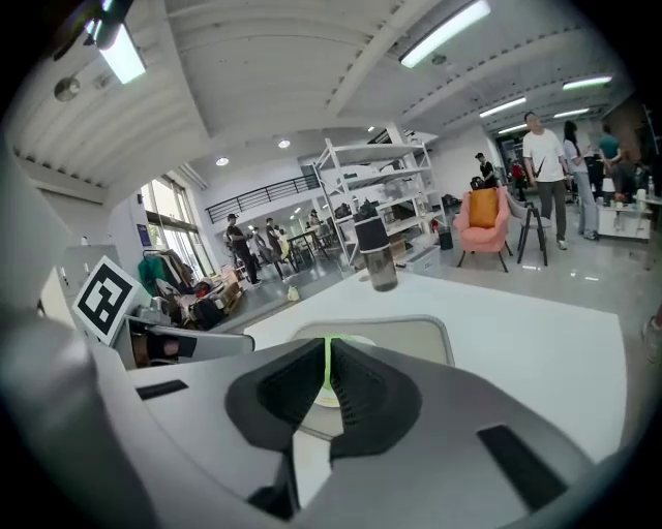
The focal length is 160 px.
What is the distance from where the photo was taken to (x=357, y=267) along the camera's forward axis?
90.41 inches

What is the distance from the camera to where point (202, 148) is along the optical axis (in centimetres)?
144.5

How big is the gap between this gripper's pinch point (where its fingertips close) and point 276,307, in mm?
2247

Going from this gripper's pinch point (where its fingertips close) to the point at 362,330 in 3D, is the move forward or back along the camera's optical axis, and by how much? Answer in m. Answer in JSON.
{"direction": "forward", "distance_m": 0.234}

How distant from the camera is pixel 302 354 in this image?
3.21 inches

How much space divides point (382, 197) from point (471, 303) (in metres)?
2.345

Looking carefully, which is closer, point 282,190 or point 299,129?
point 299,129

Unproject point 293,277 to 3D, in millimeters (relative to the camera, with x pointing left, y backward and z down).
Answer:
(731, -3057, 318)

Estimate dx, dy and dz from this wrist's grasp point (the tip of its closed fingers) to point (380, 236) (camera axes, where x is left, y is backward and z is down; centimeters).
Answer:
(-14.7, -31.3, -12.4)

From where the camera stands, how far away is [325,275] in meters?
2.496

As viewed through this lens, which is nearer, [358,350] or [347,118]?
[358,350]

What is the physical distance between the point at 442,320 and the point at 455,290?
11.7 cm

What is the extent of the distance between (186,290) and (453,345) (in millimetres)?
3524

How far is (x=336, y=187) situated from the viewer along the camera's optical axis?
1.932 meters

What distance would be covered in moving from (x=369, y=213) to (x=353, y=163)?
2.504m

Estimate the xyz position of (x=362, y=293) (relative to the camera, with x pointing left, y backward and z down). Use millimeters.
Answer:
(-108, -506, 108)

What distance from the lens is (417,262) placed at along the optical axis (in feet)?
5.826

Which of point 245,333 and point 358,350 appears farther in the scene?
point 245,333

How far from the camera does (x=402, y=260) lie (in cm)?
191.8

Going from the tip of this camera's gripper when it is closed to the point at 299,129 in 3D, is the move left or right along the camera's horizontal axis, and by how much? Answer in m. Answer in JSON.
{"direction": "left", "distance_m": 0.467}

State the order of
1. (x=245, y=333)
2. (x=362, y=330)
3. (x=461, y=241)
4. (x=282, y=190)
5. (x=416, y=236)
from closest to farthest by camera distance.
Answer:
(x=362, y=330), (x=245, y=333), (x=461, y=241), (x=416, y=236), (x=282, y=190)

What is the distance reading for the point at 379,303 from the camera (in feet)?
1.390

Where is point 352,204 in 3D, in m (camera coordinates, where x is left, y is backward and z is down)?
(-0.264, -1.776, -0.682)

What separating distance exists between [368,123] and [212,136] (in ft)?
8.801

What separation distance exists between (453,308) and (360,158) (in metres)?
2.575

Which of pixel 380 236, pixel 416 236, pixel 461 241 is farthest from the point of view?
pixel 416 236

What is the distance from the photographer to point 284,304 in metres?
2.129
